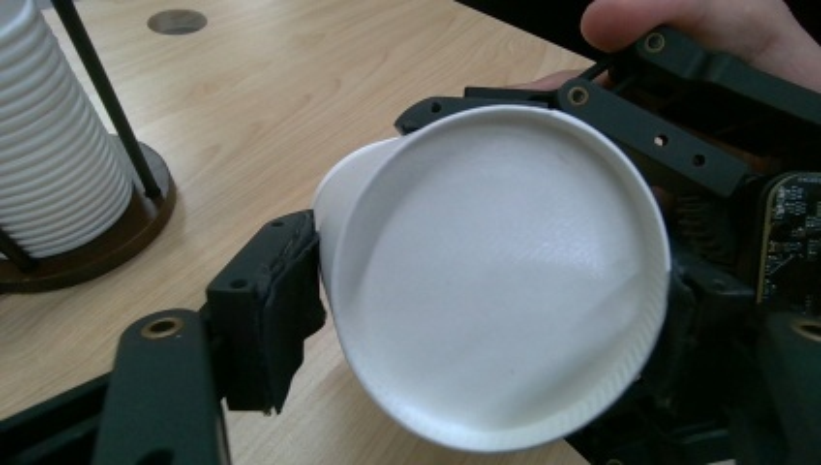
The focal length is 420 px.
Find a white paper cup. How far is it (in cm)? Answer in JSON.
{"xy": [490, 227], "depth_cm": 7.9}
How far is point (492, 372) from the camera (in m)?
0.080
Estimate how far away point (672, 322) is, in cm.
7.6
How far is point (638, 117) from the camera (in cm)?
10.5
